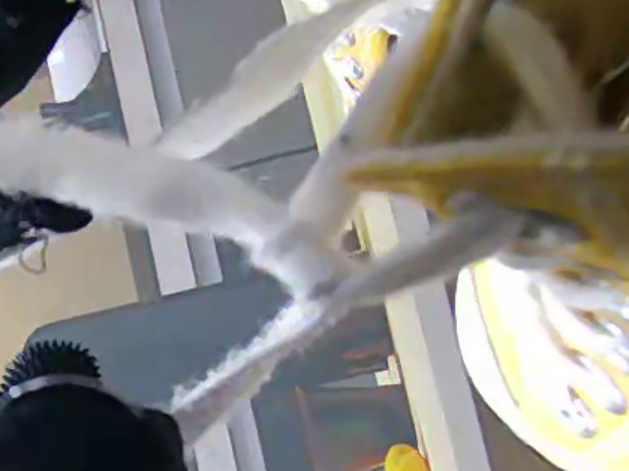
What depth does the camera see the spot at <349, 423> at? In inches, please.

Roughly 19.9 in

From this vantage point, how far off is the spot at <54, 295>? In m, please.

Roughly 0.540 m

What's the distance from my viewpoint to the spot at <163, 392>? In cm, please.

Roughly 51.1 cm

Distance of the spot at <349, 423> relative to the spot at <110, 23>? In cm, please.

Roughly 33.3 cm

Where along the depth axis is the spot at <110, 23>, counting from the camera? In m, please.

Roughly 0.606 m

